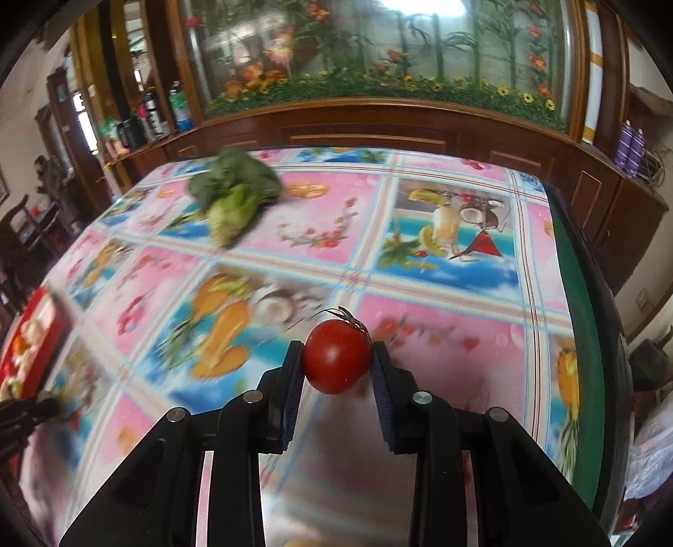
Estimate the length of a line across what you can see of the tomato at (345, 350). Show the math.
True size: about 2.9 cm
Endpoints: (303, 350), (371, 350)
Size in pixels = 371 - 303 = 68 px
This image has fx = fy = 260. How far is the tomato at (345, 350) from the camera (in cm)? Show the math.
Depth = focal length * true size / size in pixels = 260 * 2.9 / 68 = 11.1 cm
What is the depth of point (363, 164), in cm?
27.4
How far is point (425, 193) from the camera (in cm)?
23.4
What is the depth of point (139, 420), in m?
0.123
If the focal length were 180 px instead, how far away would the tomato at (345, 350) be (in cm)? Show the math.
Depth = focal length * true size / size in pixels = 180 * 2.9 / 68 = 7.7 cm
